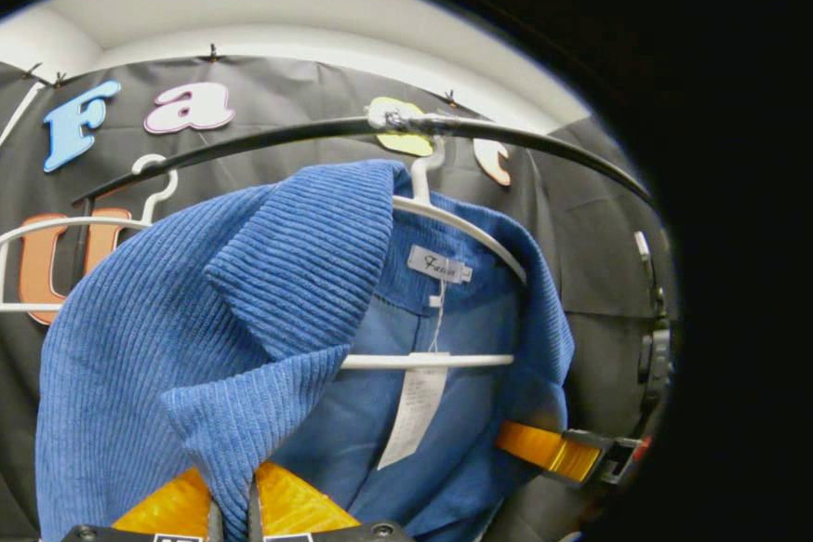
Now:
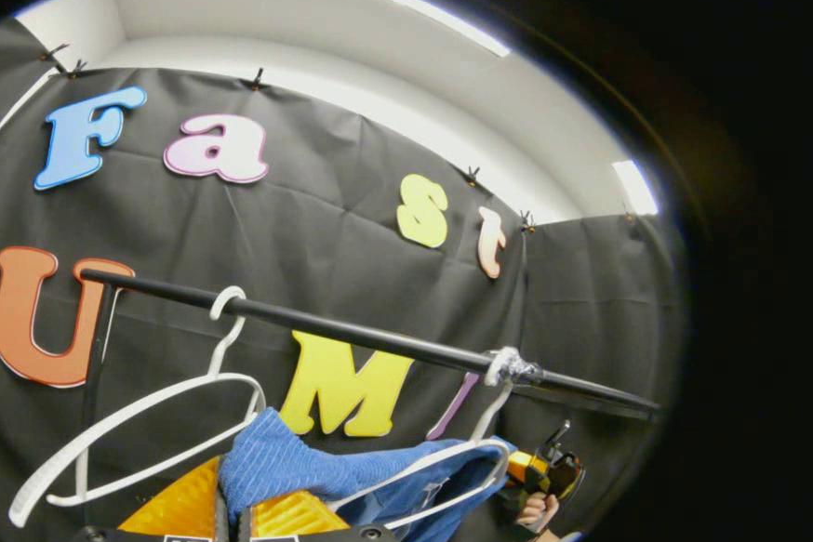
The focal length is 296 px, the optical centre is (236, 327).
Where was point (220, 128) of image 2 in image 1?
[188, 94]
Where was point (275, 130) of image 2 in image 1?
[237, 86]
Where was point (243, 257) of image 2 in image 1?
[225, 185]
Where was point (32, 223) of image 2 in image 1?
[45, 197]
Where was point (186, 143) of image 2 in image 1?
[161, 111]
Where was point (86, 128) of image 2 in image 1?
[77, 119]
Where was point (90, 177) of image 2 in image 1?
[86, 152]
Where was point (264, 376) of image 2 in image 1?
hidden
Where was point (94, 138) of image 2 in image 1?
[84, 124]
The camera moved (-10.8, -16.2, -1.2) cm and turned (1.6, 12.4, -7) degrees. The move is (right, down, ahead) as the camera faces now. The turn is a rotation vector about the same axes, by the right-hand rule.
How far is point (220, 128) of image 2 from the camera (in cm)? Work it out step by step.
In image 1: (188, 94)
Lens distortion: too large to triangulate
Estimated depth ≈ 49.5 cm
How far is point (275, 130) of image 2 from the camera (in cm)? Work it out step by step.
In image 1: (237, 86)
Lens distortion: too large to triangulate
Estimated depth ≈ 50.9 cm
